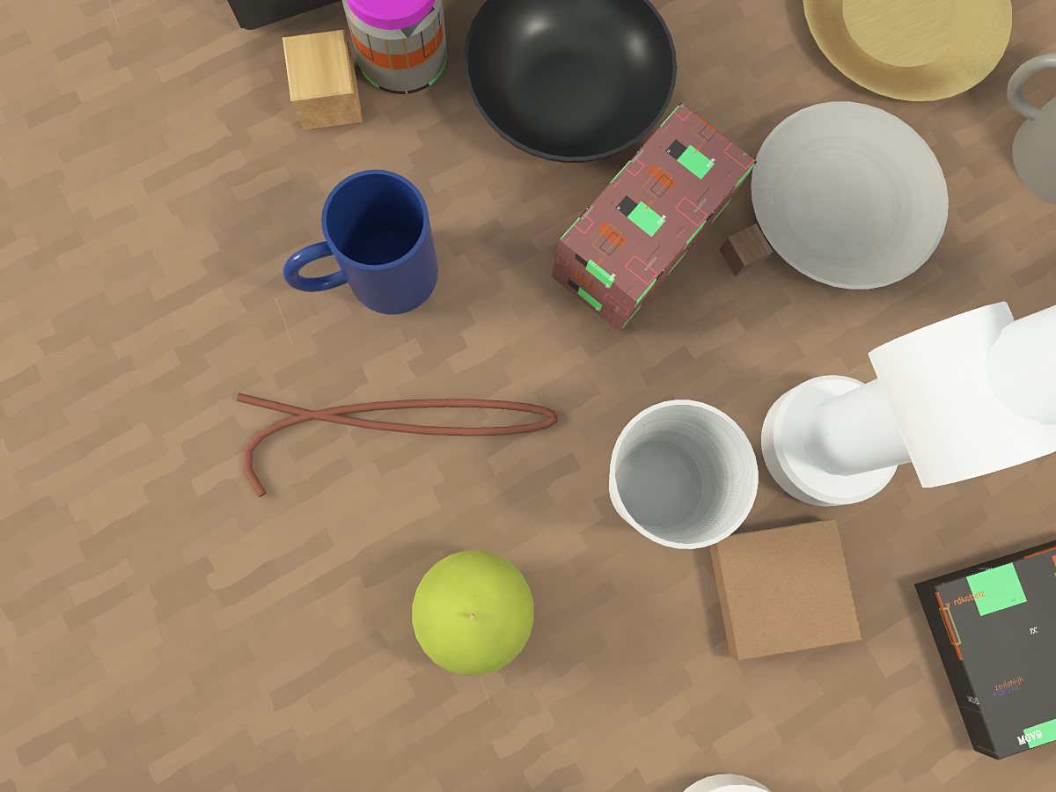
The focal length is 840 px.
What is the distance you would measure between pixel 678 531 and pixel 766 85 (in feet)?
1.199

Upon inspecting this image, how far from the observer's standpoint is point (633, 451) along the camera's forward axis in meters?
0.602

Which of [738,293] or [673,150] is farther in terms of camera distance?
[738,293]

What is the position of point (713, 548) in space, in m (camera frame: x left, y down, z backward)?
(-0.129, 0.107, -0.590)

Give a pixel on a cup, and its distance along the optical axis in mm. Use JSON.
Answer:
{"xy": [683, 474], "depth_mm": 604}

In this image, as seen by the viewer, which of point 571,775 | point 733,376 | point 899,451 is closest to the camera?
point 899,451

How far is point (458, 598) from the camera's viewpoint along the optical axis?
0.516m

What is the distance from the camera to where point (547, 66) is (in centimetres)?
65.9

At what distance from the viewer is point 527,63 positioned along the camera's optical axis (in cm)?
65.9

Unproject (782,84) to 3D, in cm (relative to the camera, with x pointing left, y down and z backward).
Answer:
(-20.2, -24.7, -67.0)

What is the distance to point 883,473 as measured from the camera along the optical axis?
0.579 m

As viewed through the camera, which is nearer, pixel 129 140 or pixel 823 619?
pixel 823 619

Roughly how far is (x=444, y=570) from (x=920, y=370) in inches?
11.71

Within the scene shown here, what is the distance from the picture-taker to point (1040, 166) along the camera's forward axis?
0.640 metres

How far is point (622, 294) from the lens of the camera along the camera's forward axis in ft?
1.830

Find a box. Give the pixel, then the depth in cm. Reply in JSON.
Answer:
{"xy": [784, 590], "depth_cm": 57.5}

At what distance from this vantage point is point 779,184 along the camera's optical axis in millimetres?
645

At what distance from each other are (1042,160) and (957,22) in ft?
0.456

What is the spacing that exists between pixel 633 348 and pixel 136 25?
0.458 m
